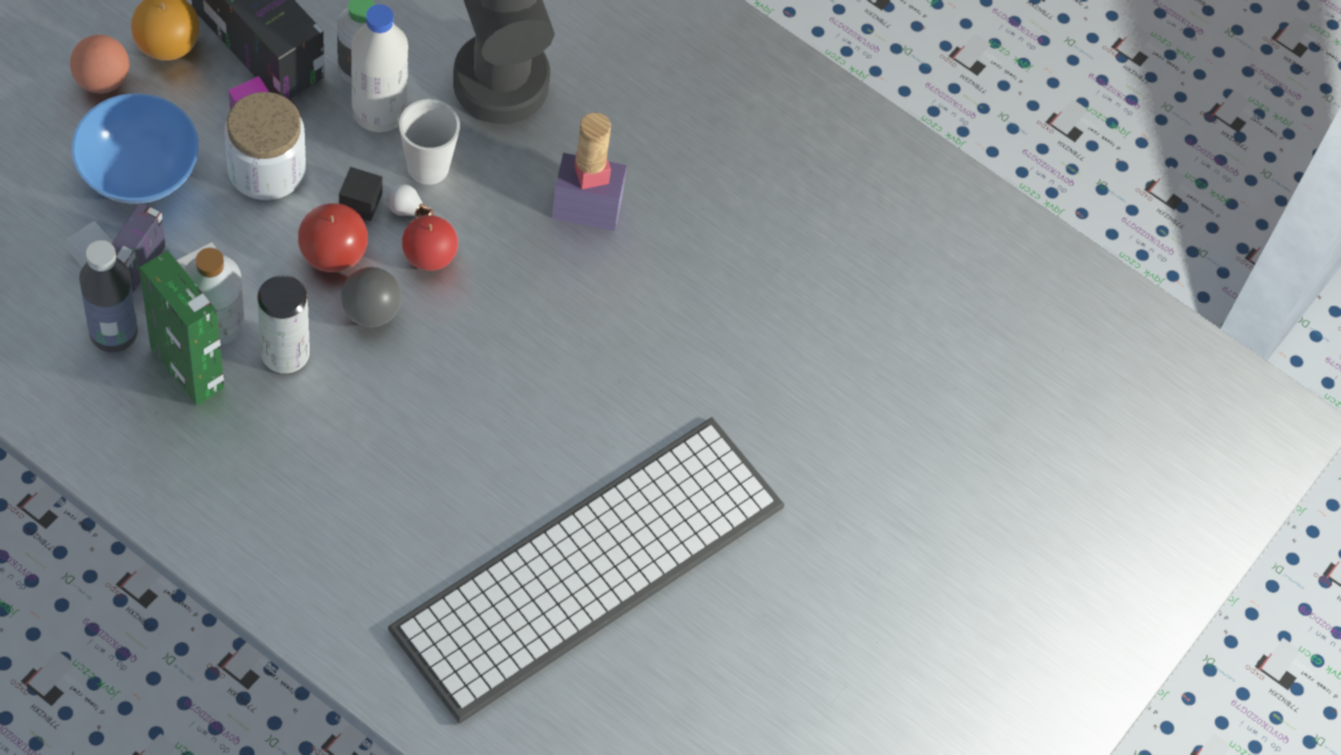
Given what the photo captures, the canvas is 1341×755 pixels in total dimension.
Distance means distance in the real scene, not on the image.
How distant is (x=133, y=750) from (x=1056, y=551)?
1429mm

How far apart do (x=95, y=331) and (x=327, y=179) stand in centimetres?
33.3

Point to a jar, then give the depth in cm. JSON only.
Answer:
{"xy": [264, 146], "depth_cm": 321.4}

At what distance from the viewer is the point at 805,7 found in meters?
4.636

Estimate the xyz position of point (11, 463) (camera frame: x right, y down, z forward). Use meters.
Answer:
(-0.941, 0.122, 4.143)

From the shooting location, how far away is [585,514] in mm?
3133

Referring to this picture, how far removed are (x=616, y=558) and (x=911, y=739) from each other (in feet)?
1.206

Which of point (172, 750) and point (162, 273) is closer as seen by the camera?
point (162, 273)

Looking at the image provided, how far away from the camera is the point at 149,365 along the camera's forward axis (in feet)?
10.459

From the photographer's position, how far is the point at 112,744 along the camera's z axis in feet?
13.000

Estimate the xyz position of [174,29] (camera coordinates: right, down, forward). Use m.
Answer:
(-0.566, -0.398, 3.318)

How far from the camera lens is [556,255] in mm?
3299

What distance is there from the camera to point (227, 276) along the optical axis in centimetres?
312.1

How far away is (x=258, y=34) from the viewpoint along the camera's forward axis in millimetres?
3286

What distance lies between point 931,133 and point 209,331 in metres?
0.907

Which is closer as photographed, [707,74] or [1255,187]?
[707,74]

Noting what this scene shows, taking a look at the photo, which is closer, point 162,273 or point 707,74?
point 162,273

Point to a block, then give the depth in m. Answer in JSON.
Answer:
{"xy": [588, 200], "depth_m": 3.274}

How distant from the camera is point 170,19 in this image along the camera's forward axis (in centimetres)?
331.6
